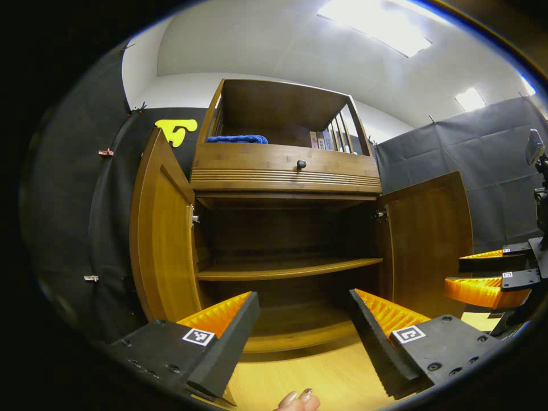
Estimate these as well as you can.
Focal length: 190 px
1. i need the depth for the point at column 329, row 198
roughly 48.0 centimeters
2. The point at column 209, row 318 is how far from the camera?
roughly 9.7 centimeters
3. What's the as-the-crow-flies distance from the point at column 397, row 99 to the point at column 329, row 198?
roughly 258.5 centimeters
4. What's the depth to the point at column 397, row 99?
roughly 171.5 centimeters
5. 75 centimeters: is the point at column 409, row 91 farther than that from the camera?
yep
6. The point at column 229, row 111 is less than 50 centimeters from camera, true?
nope
